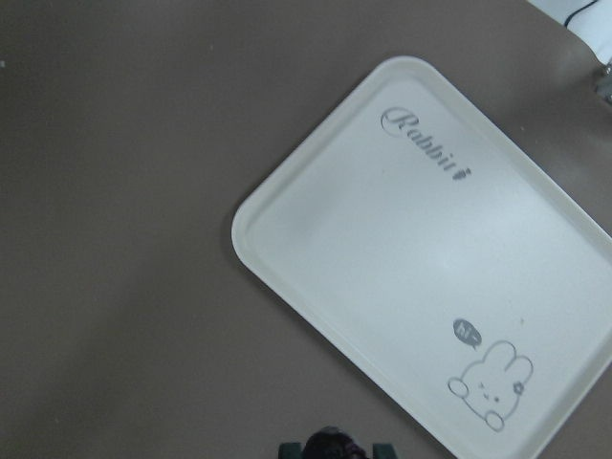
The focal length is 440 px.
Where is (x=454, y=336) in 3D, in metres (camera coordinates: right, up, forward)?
(0.119, -0.084, 0.359)

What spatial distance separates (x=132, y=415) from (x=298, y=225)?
187mm

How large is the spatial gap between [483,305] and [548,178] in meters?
0.124

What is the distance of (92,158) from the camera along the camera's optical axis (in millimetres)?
335

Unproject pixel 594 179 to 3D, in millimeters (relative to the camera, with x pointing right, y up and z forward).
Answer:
(250, 46, 385)

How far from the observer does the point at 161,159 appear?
0.341 m

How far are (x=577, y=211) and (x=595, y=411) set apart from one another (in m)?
0.168

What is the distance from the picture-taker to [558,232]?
0.377 meters

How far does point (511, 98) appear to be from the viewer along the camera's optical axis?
0.381m

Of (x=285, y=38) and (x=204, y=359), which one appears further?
(x=285, y=38)

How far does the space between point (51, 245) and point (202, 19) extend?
0.686ft

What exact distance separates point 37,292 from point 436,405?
0.314 meters

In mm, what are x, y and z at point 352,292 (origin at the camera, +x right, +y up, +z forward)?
(36, -47, 351)

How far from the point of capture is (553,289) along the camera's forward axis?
372 millimetres

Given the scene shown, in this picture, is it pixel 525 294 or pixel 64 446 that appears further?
pixel 525 294

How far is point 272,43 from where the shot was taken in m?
0.359

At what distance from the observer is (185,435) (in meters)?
0.329

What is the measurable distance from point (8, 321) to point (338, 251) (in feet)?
0.814

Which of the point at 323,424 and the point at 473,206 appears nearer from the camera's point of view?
the point at 323,424

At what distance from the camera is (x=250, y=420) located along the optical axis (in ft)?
1.100

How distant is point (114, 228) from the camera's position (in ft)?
1.094
